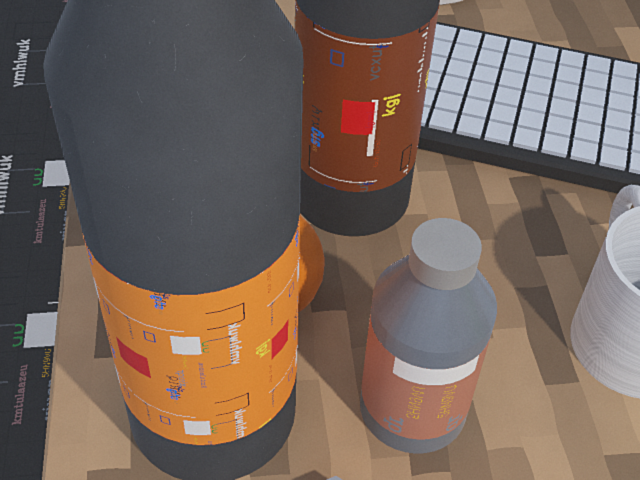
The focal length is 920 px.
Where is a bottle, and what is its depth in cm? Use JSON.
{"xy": [427, 339], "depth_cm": 40.6}
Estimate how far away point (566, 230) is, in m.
0.583
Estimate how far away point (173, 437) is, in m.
0.432
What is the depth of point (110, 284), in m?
0.359
